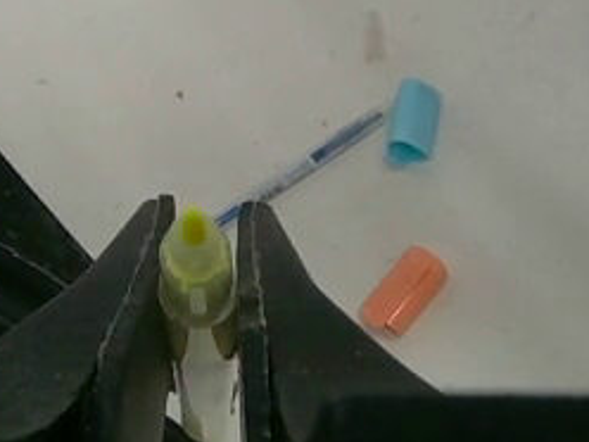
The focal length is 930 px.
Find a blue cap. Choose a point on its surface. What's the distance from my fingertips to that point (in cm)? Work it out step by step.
Where the fingertips would meet: pixel (210, 224), depth ≈ 14.9 cm
Blue cap: pixel (416, 112), depth ≈ 48.3 cm
Ahead = object depth - fingertip depth = 48.3 - 14.9 = 33.4 cm
Right of the fingertips ≈ 9.3 cm
Down from the fingertips ≈ -2.1 cm
Total distance = √(ahead² + right² + down²) = √(33.4² + 9.3² + (-2.1)²) = 34.7 cm
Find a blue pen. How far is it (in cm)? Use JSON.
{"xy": [369, 124], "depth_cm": 50.9}
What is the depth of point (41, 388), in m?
0.08
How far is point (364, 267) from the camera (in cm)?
46.8
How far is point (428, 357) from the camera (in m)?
0.43
